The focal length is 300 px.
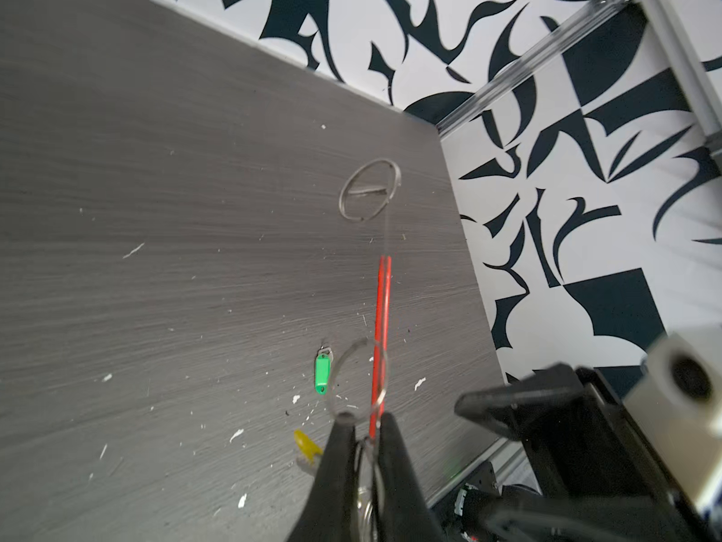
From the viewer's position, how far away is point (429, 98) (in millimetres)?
746

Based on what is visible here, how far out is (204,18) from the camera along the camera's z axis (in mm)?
454

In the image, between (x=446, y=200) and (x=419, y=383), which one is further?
(x=446, y=200)

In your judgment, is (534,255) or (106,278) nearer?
(106,278)

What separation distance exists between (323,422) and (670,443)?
0.337 m

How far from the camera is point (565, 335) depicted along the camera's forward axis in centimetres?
66.8

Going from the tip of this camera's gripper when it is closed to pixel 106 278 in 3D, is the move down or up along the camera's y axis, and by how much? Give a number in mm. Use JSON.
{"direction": "up", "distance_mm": 40}

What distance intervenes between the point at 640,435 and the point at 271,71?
0.607m

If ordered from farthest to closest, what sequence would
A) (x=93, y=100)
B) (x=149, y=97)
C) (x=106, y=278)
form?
(x=149, y=97)
(x=93, y=100)
(x=106, y=278)

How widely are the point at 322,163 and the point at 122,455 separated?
436 millimetres

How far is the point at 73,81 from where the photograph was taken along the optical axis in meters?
0.321

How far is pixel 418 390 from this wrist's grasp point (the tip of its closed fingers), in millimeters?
464

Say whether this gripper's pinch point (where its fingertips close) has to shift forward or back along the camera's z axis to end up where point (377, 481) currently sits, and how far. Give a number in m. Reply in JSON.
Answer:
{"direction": "back", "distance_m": 0.023}

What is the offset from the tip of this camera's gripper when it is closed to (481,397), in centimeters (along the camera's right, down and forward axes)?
(7.3, 2.4, 9.1)

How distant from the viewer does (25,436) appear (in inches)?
9.68

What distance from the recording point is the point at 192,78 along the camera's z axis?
407 mm

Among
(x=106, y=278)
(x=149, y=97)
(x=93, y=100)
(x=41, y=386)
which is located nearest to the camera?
(x=41, y=386)

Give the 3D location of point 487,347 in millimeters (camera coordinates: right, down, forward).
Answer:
(289, 161, 697)

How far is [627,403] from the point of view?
0.621 feet

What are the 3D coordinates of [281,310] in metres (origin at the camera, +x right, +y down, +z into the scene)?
(-0.105, 0.048, 0.405)

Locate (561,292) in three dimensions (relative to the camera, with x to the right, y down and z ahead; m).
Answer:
(0.443, 0.043, 0.670)

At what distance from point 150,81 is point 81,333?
0.290m

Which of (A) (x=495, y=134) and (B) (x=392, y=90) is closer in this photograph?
(B) (x=392, y=90)

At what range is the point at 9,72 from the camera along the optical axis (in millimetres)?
290

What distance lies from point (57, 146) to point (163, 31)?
0.214 metres

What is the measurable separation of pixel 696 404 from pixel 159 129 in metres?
0.506

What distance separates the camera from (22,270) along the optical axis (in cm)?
26.5
